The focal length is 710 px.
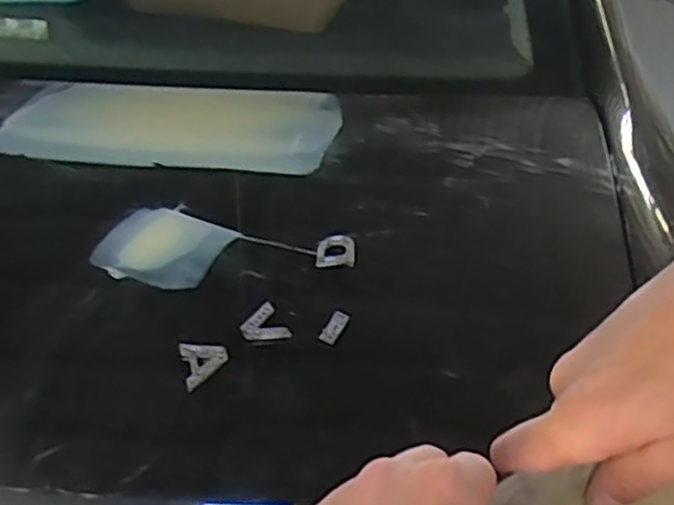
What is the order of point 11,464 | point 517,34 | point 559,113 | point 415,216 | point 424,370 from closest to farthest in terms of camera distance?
1. point 11,464
2. point 424,370
3. point 415,216
4. point 559,113
5. point 517,34

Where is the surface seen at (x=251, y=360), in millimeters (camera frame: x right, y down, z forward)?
(-45, 57, 371)

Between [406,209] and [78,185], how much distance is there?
0.225 metres

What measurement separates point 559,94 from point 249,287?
0.387 meters

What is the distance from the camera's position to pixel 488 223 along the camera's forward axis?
1.577 ft

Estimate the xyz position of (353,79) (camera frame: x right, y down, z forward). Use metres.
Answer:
(0.014, -0.154, 0.630)

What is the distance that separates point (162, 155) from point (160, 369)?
21.2 cm

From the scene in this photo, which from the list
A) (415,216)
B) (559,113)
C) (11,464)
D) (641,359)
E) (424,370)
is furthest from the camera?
(559,113)

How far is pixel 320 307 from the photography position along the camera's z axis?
404mm

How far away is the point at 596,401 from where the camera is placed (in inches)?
10.79

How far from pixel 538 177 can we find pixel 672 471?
296 millimetres

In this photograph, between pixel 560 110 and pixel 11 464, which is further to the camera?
pixel 560 110

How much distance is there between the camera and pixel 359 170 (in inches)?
20.45

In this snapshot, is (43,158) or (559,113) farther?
(559,113)

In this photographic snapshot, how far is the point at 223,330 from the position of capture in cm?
38.4

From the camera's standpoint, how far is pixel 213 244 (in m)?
0.445

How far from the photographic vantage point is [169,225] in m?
0.455

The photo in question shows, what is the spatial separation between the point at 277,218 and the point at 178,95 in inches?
7.89

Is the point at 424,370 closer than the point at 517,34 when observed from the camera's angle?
Yes

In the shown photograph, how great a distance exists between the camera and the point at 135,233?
17.54 inches

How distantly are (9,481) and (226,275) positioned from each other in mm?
161

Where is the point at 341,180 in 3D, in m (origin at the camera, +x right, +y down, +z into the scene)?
(0.003, -0.052, 0.506)

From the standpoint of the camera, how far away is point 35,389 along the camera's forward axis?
351 mm
